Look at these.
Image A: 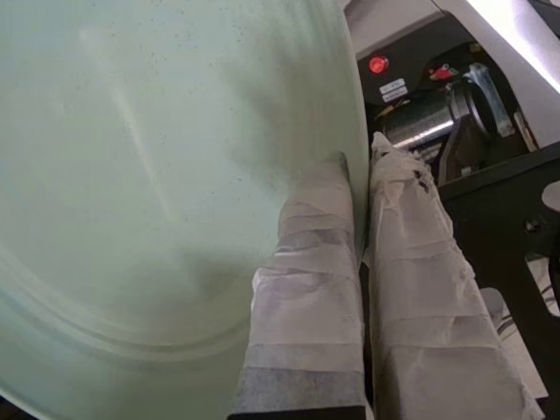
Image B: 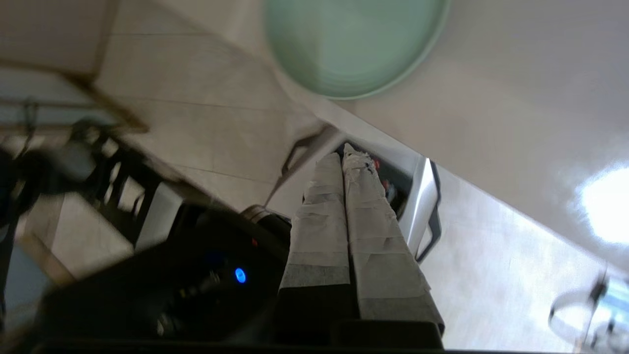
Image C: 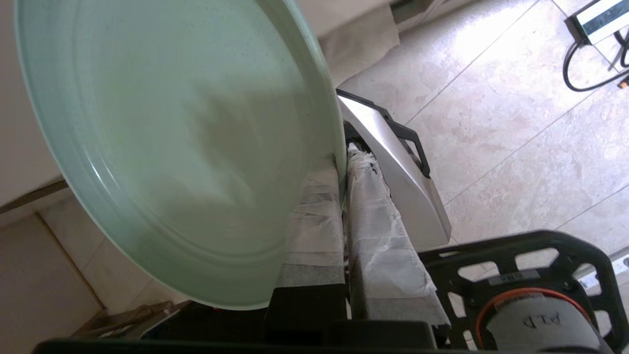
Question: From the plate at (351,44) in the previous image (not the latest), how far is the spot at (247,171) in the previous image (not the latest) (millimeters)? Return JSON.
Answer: {"result_mm": 1346}

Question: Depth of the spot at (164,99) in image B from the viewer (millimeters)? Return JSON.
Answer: {"result_mm": 1782}

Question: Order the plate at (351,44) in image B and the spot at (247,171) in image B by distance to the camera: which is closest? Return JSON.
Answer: {"result": "plate at (351,44) in image B"}

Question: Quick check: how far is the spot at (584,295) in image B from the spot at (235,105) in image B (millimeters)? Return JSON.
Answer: {"result_mm": 1601}

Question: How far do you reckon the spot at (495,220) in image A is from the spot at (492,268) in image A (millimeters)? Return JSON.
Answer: {"result_mm": 22}

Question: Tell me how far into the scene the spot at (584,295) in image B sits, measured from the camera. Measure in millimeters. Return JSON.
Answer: {"result_mm": 1066}

